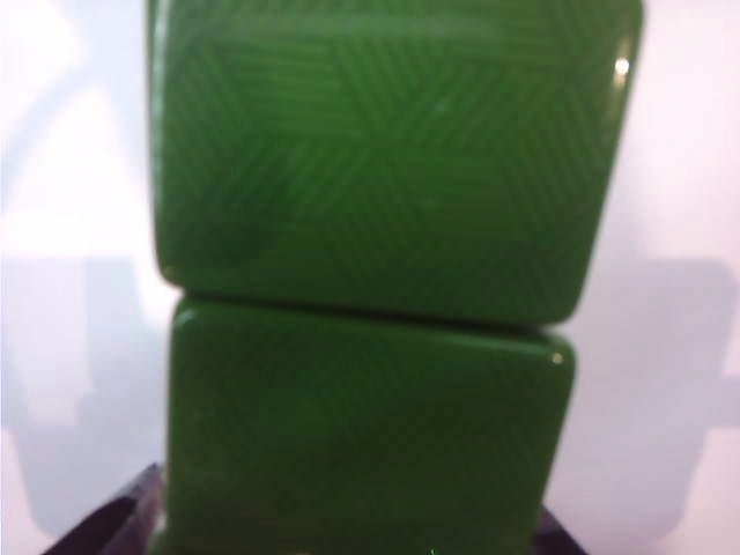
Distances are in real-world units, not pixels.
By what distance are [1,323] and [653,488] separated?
0.138 metres

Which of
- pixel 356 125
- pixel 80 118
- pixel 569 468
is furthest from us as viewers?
pixel 569 468

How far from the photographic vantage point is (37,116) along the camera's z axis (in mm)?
91

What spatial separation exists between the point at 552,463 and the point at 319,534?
2.9 centimetres

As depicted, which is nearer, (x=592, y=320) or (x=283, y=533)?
(x=283, y=533)

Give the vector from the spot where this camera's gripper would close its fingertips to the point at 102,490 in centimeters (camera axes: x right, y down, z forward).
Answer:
(-5.1, 0.8, 1.9)

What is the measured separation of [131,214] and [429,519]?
0.073 m

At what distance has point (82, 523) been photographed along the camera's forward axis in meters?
0.080

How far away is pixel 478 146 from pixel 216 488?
48 millimetres

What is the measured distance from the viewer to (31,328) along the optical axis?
0.103 metres

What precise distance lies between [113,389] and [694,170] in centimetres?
11.8

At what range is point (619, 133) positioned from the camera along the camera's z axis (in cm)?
4.9

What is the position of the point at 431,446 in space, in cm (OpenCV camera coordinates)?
(0.6, 1.9, 5.9)

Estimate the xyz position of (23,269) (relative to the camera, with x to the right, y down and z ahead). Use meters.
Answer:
(-0.067, -0.002, 0.099)

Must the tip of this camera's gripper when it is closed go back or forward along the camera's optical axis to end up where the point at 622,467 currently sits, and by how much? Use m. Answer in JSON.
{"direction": "forward", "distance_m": 0.018}

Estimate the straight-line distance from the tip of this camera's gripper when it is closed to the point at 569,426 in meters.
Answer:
0.051

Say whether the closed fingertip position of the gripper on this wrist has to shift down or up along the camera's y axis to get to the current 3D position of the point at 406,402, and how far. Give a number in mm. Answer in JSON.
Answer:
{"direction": "up", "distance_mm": 24}

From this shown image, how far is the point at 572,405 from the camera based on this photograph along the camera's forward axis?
0.108 meters

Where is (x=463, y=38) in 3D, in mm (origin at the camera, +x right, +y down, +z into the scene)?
(7, -21, 45)

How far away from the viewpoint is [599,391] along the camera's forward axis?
10.7cm

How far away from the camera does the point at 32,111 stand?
9.0cm

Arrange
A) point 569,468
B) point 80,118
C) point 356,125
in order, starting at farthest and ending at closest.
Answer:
point 569,468
point 80,118
point 356,125

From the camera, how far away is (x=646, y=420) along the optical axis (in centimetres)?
10.9

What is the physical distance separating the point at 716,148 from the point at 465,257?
68mm

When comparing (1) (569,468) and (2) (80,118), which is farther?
(1) (569,468)

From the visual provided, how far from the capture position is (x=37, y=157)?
0.093 m
